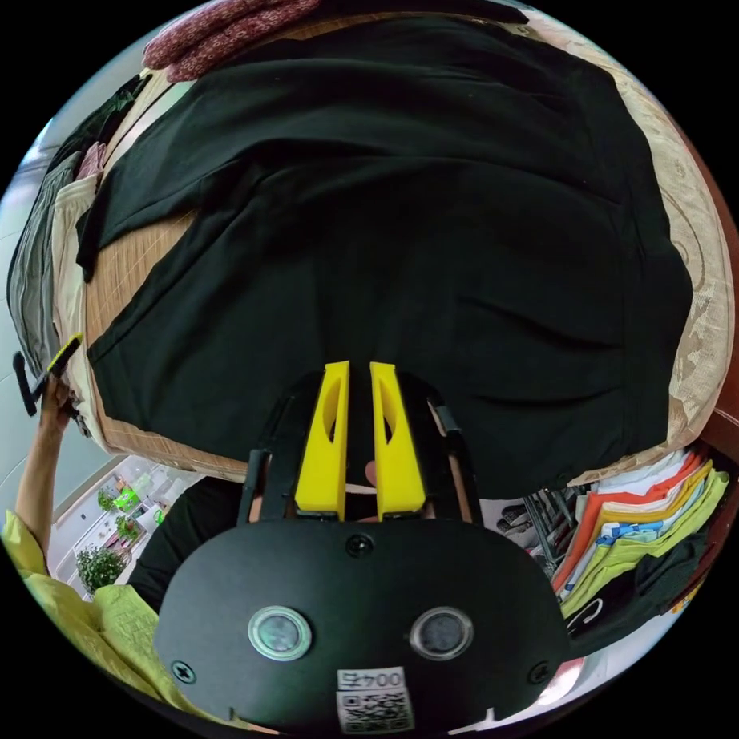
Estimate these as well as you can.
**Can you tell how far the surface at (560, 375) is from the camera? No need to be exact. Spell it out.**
Fourteen centimetres.

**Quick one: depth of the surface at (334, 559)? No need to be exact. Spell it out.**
Four centimetres.

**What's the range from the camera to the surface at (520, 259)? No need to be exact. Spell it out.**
Thirteen centimetres.

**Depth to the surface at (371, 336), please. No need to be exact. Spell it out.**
Seventeen centimetres.

